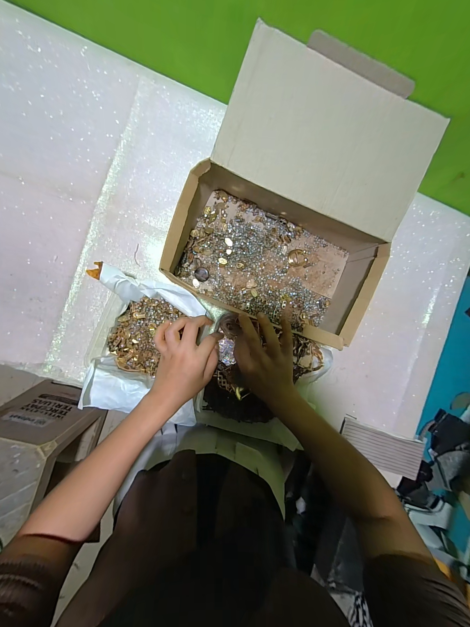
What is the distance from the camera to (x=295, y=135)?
337mm

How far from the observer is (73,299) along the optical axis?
0.41m

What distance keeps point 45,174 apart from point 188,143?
0.27 meters

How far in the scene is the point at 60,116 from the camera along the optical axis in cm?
40.3

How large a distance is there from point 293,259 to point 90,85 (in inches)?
19.53

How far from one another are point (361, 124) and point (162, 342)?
1.442ft

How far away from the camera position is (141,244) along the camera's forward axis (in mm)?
426

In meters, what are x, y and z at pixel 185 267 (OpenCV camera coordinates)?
(-0.095, -0.088, 0.430)

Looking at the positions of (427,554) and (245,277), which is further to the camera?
(245,277)

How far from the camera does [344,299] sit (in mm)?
424

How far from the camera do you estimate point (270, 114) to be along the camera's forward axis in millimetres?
330

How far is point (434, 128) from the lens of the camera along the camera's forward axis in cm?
33.0

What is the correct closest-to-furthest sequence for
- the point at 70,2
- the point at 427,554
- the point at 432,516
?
the point at 427,554 → the point at 70,2 → the point at 432,516

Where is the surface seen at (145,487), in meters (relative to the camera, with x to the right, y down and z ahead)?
(-0.112, 0.218, 0.279)

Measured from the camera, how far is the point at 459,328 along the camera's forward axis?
66.3 cm

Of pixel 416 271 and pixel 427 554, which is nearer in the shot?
pixel 427 554

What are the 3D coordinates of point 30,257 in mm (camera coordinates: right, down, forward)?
(-364, -100, 397)

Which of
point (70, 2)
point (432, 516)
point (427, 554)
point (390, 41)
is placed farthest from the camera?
point (432, 516)

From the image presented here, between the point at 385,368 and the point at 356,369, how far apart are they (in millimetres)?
67

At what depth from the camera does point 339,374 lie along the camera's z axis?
0.48 metres

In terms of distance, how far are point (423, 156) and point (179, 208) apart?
38.0 cm

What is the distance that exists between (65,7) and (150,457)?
73.3 cm
